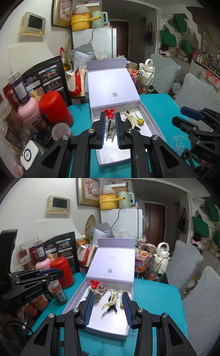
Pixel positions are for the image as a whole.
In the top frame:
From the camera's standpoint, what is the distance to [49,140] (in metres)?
0.191

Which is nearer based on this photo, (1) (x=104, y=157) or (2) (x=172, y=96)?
(1) (x=104, y=157)

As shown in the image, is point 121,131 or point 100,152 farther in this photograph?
point 100,152

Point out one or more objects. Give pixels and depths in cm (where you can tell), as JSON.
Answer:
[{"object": "pink bottle", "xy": [29, 109]}, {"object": "silver hair clip", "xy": [110, 129], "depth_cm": 27.9}, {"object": "red canister", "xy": [54, 108], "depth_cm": 23.7}]

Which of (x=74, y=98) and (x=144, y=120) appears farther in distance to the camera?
(x=74, y=98)

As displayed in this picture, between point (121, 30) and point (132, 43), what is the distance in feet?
2.577

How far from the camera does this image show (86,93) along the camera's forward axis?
0.405 m

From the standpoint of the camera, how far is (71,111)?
0.383 meters

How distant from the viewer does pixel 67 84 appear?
0.386m

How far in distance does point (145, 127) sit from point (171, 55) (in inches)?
83.36

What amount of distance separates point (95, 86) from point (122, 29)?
3781 mm

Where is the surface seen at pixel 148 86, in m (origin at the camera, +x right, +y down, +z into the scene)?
(0.241, -0.036, 0.479)

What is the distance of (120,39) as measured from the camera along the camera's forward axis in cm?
320.3

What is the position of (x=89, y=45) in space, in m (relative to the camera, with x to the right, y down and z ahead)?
(-0.129, -0.309, 0.481)

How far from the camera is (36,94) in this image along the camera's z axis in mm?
254

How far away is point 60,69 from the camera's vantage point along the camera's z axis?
310 mm

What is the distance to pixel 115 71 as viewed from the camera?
0.451 meters

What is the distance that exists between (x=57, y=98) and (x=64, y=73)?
129mm
